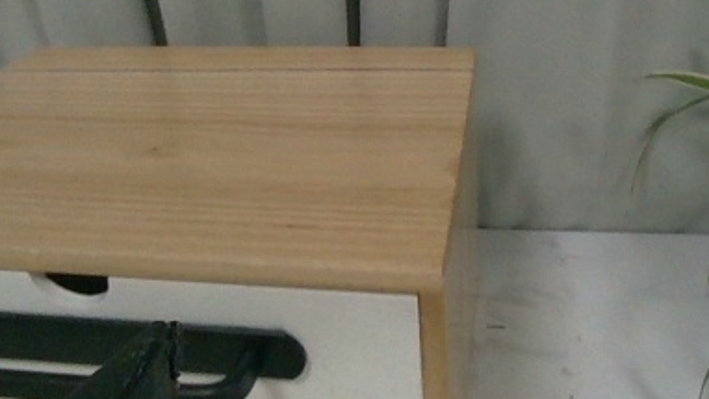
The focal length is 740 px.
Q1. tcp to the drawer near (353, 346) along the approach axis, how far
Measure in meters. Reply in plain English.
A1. Measured along the approach axis, the fingertips are short of the drawer near (353, 346) by 0.169 meters.

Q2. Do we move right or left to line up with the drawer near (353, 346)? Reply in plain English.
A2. Horizontally, the drawer near (353, 346) is offset from the gripper to the left.

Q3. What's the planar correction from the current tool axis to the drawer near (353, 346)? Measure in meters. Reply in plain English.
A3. To center the drawer near (353, 346) on the tool axis, the gripper moves 0.025 meters to the left and 0.168 meters down.

